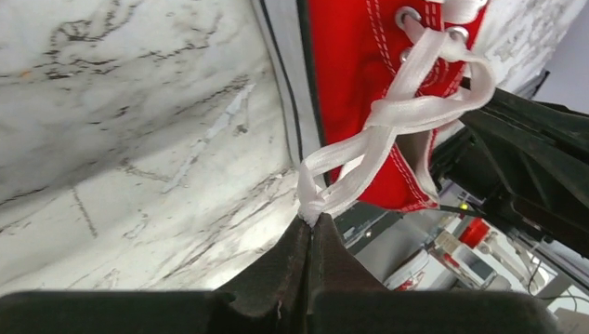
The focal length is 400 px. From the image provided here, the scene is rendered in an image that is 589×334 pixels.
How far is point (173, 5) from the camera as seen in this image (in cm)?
11.8

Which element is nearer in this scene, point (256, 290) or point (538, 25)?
point (256, 290)

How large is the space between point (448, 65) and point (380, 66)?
0.026m

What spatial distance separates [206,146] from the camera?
0.549 feet

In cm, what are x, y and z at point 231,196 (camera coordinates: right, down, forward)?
(-3.1, 1.5, 20.6)

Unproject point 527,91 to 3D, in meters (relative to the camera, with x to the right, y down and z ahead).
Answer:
(0.405, -0.131, 0.663)

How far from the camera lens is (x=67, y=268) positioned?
15.6cm

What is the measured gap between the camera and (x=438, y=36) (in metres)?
0.131

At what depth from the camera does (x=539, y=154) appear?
15.5 cm

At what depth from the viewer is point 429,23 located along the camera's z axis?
0.445 feet

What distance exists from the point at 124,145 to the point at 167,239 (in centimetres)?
6.5

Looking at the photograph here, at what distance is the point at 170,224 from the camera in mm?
184

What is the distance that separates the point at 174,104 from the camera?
0.465 feet

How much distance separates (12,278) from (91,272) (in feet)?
0.095

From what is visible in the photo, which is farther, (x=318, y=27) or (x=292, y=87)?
(x=292, y=87)

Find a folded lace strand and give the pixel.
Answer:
(373,132)

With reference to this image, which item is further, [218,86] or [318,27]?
[218,86]

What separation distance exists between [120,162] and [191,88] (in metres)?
0.034
